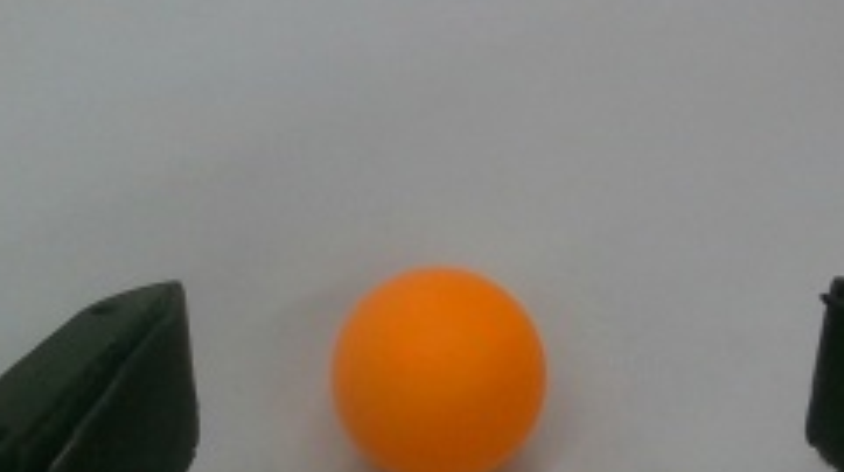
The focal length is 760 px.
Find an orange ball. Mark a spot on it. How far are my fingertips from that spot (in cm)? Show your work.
Where the fingertips would meet: at (492, 323), depth ~ 11.4 cm
Orange ball: at (439, 375), depth ~ 12.9 cm
Forward = object depth - fingertip depth = 12.9 - 11.4 = 1.5 cm
Right of the fingertips ~ -0.8 cm
Down from the fingertips ~ 1.0 cm
Distance = sqrt(forward**2 + right**2 + down**2) = sqrt(1.5**2 + (-0.8)**2 + 1.0**2) = 2.0 cm
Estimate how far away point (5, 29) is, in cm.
20.3
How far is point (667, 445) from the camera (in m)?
0.16
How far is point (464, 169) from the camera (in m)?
0.20
